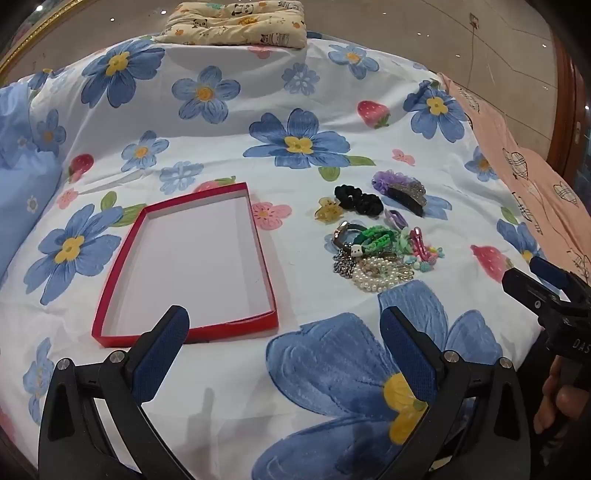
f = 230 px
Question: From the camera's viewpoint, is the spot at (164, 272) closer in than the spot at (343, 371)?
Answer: No.

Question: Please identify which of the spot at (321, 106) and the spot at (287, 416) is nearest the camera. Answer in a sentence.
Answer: From the camera's viewpoint, the closer of the spot at (321, 106) and the spot at (287, 416) is the spot at (287, 416).

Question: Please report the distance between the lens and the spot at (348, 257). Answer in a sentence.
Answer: In camera coordinates, the spot at (348, 257) has a depth of 11.5 inches.

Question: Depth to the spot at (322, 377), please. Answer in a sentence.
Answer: The camera's distance to the spot at (322, 377) comes out to 6.4 inches.

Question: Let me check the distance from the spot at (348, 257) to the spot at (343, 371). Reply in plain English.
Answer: Straight-line distance, the spot at (348, 257) to the spot at (343, 371): 6.3 inches.

